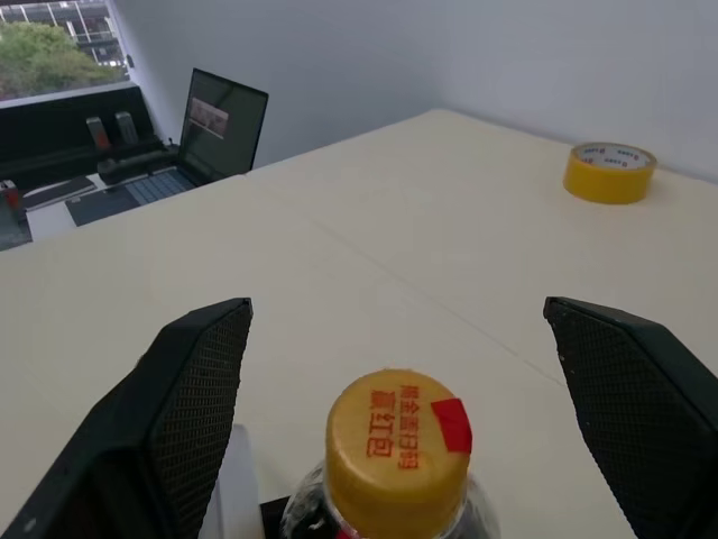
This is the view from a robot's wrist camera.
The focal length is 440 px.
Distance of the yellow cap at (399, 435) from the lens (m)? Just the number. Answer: 0.09
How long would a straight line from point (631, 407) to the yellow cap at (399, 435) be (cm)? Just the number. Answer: 4
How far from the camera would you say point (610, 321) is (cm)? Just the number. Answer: 8
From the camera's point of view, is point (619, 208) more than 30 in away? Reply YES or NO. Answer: NO
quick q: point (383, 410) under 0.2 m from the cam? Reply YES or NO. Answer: YES
